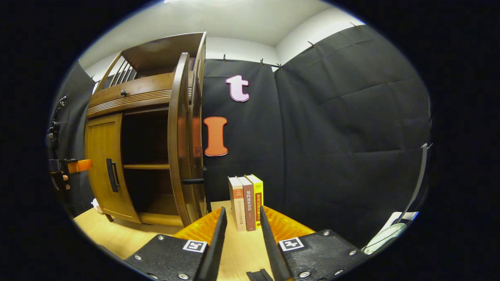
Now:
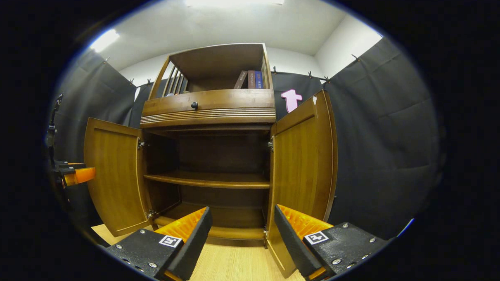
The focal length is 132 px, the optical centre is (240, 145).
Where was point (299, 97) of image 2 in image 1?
[245, 83]
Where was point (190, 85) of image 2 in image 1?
[138, 76]
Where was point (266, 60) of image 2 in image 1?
[203, 46]
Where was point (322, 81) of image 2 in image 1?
[274, 68]
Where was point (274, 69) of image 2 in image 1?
[223, 57]
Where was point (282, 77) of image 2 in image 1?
[230, 64]
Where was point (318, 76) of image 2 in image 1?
[271, 63]
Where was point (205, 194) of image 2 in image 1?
[150, 183]
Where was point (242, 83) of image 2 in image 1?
hidden
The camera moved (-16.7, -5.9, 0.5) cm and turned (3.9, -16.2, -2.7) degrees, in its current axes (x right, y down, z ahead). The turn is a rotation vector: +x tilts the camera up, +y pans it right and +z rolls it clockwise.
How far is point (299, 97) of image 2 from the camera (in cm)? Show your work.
In image 1: (245, 83)
Lens distortion: too large to triangulate
Depth by eye ≈ 105.5 cm
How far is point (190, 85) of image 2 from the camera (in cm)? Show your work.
In image 1: (138, 76)
Lens distortion: too large to triangulate
Depth by eye ≈ 90.5 cm
